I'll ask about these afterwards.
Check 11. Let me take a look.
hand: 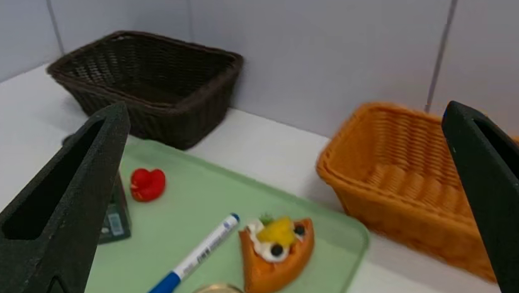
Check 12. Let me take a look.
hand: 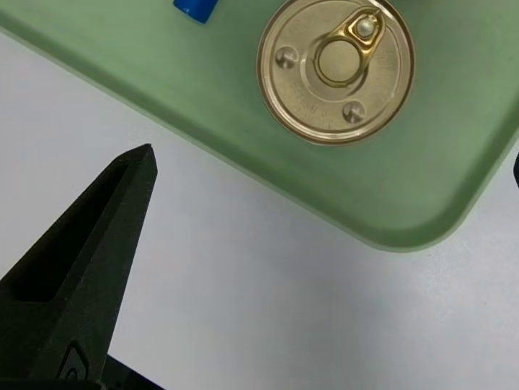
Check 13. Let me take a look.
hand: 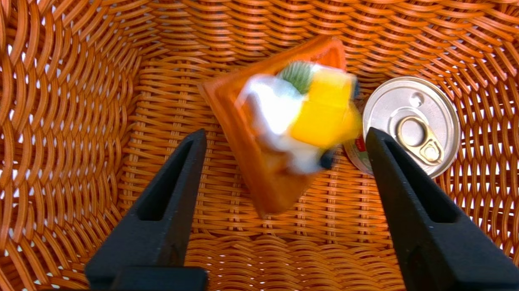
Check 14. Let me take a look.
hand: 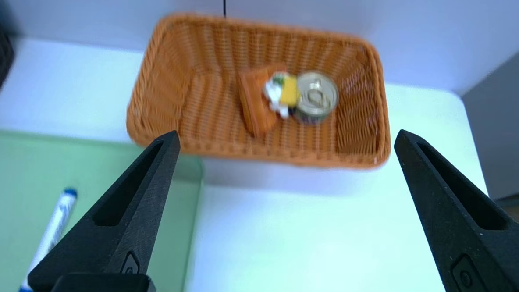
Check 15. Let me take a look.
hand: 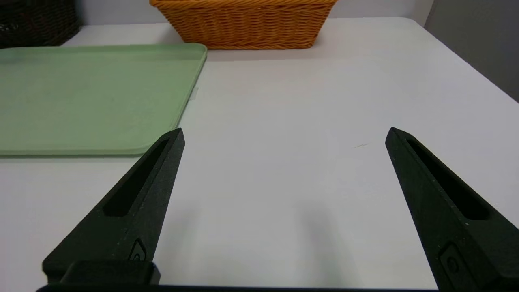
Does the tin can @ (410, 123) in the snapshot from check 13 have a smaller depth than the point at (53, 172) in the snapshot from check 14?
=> yes
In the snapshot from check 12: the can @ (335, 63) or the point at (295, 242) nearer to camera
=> can @ (335, 63)
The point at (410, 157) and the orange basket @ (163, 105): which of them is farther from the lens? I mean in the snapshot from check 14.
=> orange basket @ (163, 105)
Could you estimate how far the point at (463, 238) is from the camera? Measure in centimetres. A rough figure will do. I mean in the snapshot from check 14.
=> 7
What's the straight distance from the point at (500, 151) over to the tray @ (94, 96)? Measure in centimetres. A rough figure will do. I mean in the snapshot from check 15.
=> 47
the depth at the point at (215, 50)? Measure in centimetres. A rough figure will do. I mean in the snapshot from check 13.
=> 20
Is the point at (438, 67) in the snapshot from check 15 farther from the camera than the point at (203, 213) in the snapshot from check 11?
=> no
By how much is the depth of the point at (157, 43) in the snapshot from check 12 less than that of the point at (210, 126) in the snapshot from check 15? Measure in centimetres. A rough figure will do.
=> 5
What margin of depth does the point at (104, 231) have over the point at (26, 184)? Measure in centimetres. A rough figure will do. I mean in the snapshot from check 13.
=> 4
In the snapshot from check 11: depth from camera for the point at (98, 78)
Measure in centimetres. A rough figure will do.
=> 74
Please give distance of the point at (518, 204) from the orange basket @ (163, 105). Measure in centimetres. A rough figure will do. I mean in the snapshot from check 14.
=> 93
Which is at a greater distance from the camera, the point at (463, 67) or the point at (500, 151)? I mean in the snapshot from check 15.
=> point at (463, 67)
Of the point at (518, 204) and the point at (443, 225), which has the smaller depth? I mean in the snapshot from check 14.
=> point at (443, 225)
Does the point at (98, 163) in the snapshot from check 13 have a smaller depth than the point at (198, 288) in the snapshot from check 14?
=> yes
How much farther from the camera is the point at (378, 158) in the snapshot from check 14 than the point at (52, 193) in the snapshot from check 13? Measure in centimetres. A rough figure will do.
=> 18
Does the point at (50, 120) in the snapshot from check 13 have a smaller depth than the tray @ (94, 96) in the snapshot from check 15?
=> yes
